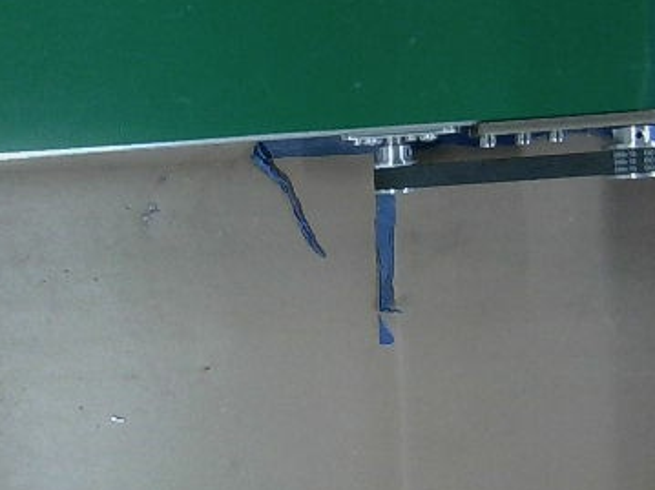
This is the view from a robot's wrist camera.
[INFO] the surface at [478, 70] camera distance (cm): 35.1
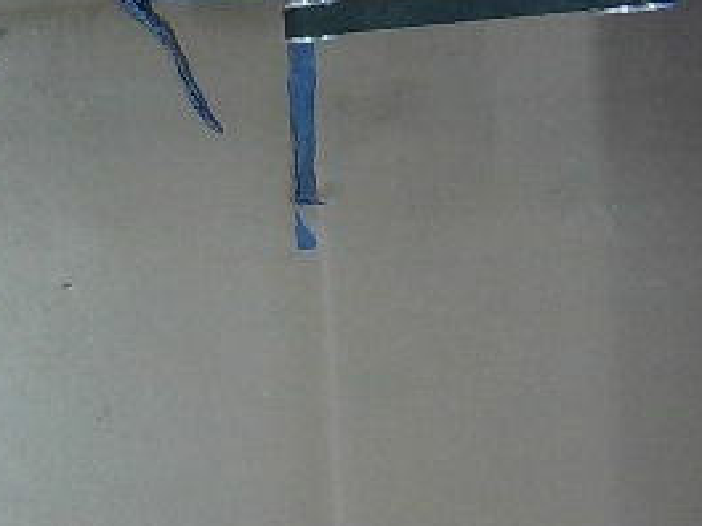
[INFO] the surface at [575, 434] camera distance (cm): 49.2
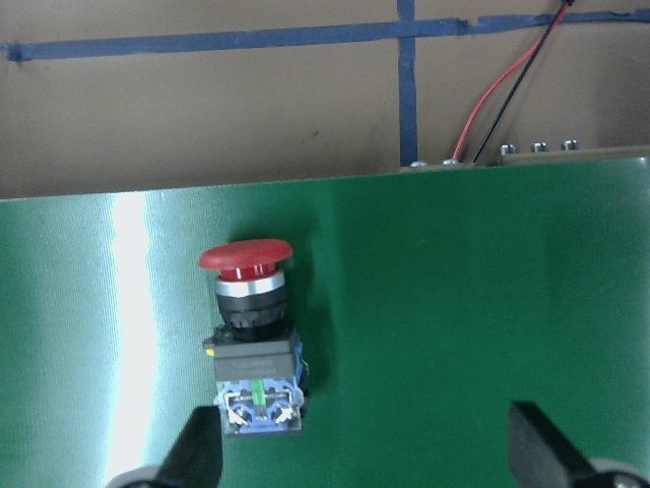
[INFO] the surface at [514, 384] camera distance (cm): 21.9
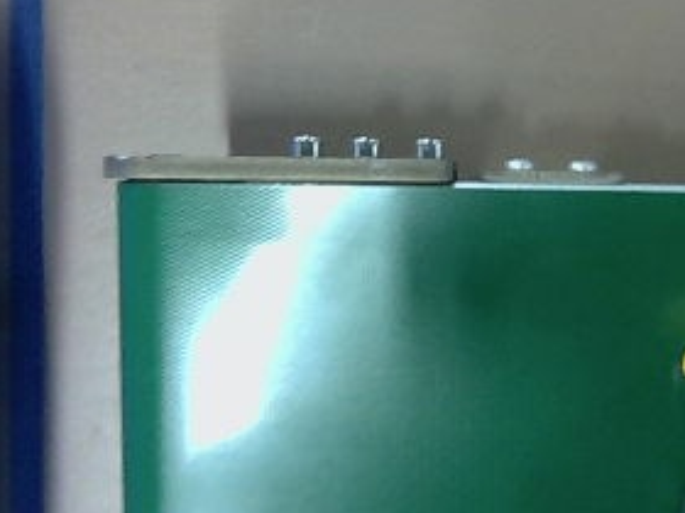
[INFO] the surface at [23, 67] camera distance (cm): 34.1
